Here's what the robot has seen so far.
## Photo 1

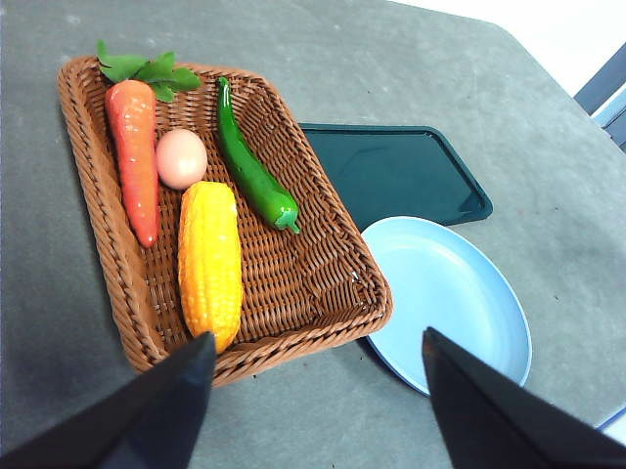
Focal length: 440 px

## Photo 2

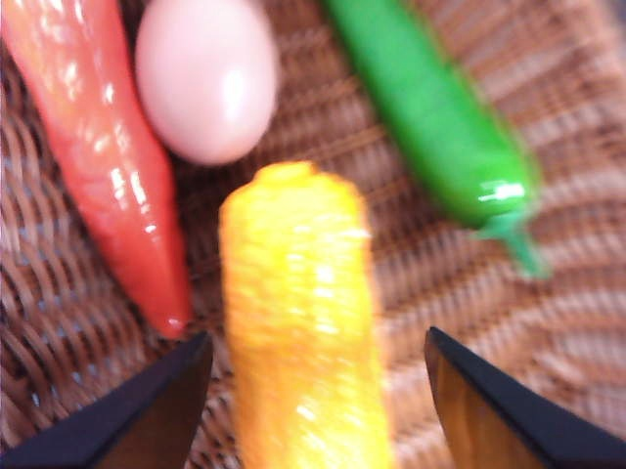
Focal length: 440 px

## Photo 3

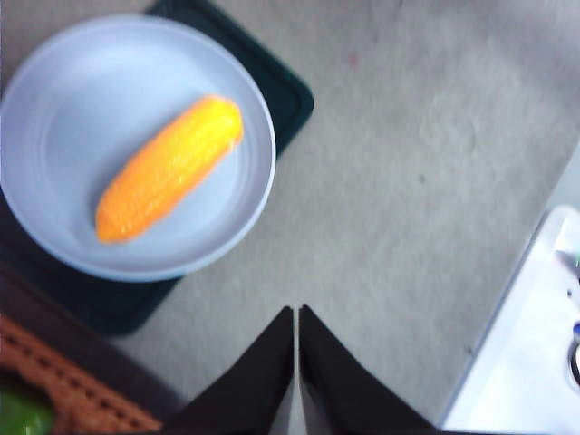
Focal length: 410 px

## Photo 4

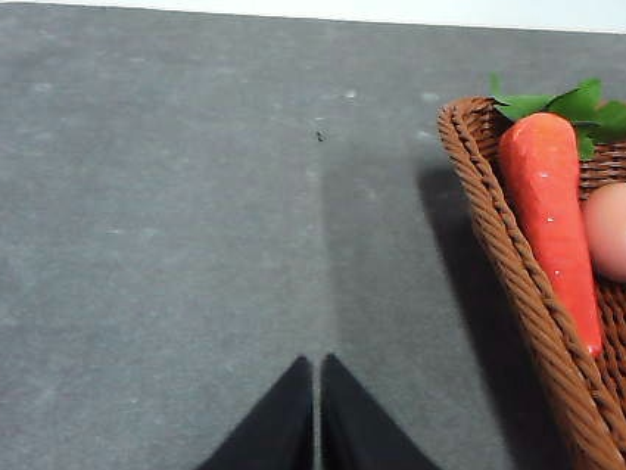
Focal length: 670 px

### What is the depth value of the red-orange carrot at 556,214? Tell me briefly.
31.4cm, roughly.

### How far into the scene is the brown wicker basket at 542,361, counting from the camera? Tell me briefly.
22.0cm, roughly.

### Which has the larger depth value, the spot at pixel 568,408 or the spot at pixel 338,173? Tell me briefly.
The spot at pixel 338,173.

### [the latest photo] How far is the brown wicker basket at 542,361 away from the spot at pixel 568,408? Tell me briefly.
Best guess: 2.1cm.

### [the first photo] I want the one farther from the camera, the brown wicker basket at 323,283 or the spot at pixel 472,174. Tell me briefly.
Probably the spot at pixel 472,174.

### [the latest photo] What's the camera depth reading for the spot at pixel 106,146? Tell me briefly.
The camera is 44.3cm from the spot at pixel 106,146.

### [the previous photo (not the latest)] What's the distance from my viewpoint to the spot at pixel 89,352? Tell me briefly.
About 30.6cm.

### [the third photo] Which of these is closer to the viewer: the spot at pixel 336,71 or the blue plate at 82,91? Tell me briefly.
The blue plate at 82,91.

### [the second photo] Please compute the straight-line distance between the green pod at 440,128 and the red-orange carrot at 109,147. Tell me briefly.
It comes to 10.2cm.

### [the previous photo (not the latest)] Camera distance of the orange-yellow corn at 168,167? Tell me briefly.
Maybe 30.6cm.

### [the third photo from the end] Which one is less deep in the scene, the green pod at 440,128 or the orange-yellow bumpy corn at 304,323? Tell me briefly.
Going with the orange-yellow bumpy corn.

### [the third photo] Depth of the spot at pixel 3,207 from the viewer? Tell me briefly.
That's 30.9cm.

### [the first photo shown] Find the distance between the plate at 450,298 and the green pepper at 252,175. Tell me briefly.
Roughly 23.8cm in a straight line.

